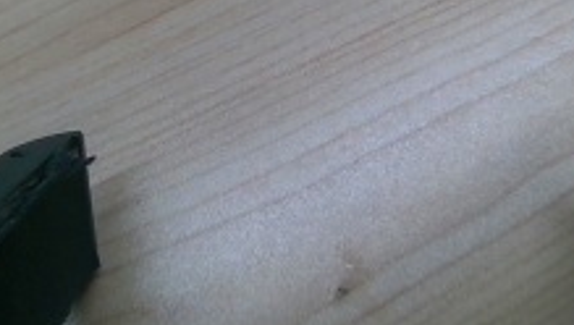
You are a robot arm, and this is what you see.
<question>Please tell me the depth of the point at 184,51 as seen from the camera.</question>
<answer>It's roughly 113mm from the lens.</answer>
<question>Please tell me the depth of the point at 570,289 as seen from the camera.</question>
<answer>It's roughly 98mm from the lens.</answer>
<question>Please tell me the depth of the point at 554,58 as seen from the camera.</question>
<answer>It's roughly 112mm from the lens.</answer>
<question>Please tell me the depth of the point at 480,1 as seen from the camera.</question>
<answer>It's roughly 116mm from the lens.</answer>
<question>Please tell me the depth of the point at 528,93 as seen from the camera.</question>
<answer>It's roughly 109mm from the lens.</answer>
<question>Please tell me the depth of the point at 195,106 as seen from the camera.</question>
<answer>It's roughly 109mm from the lens.</answer>
